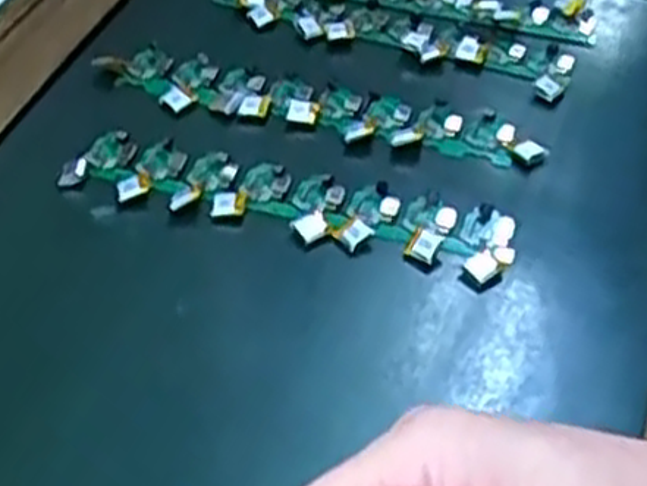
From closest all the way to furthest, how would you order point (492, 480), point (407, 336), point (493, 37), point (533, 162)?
point (492, 480)
point (407, 336)
point (533, 162)
point (493, 37)

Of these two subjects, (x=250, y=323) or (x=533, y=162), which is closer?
(x=250, y=323)

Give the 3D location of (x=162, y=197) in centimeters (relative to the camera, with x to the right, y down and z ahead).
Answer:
(-8.1, -2.3, 53.6)

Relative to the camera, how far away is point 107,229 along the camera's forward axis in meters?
0.528

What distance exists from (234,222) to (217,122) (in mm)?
77

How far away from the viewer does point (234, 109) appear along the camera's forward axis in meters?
0.581

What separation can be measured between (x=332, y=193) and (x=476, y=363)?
0.120 metres

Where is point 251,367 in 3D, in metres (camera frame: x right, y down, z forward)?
(-0.031, 0.054, 0.459)

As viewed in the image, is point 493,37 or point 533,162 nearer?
point 533,162

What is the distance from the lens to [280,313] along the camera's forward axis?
48.5 cm

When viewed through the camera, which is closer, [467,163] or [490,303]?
[490,303]

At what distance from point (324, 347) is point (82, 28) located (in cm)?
26.3

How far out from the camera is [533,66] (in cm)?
61.1

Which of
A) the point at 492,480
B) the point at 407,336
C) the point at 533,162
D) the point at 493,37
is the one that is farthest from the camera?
the point at 493,37

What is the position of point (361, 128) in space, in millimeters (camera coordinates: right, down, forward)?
(20, -60, 562)

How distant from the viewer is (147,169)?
548 millimetres

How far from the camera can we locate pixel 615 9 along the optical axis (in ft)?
2.184

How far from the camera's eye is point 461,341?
18.30 inches

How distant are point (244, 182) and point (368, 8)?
17.6 centimetres

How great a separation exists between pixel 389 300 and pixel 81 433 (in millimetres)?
148

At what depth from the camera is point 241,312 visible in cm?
48.1

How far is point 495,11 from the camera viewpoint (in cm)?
62.9

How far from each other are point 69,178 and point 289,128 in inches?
4.70
